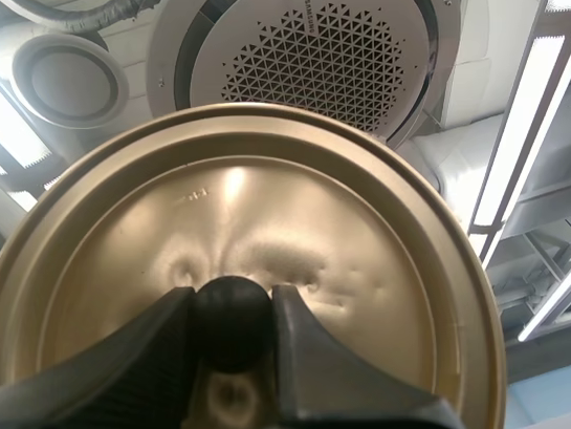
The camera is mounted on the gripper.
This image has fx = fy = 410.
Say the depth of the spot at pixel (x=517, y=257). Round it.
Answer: 388 cm
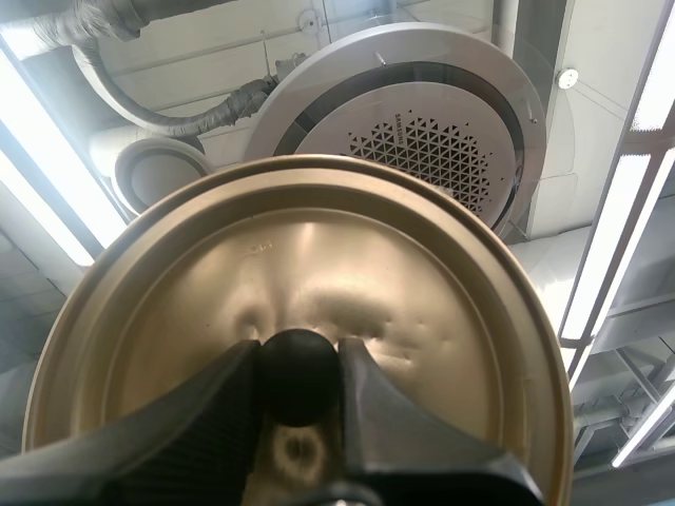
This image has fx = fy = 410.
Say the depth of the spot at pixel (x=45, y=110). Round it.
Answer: 118 cm
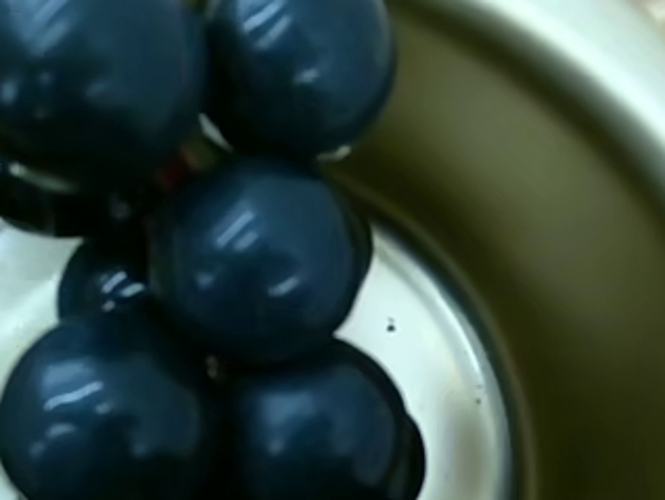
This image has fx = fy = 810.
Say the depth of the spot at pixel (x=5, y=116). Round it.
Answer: 7 cm
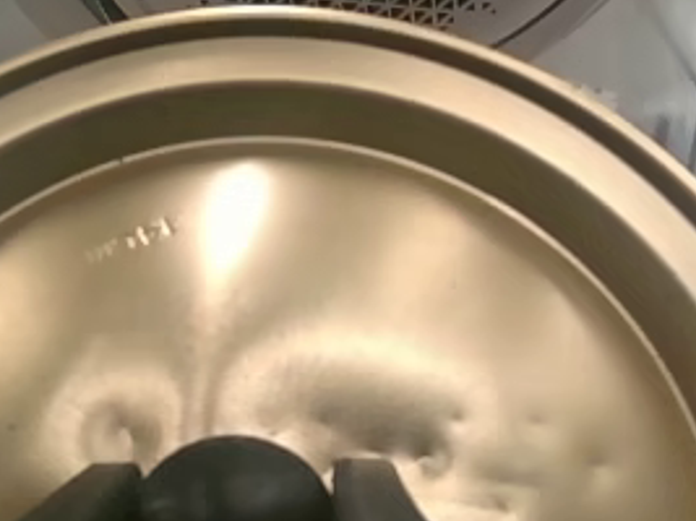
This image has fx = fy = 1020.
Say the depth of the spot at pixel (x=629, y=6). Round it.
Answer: 224 cm
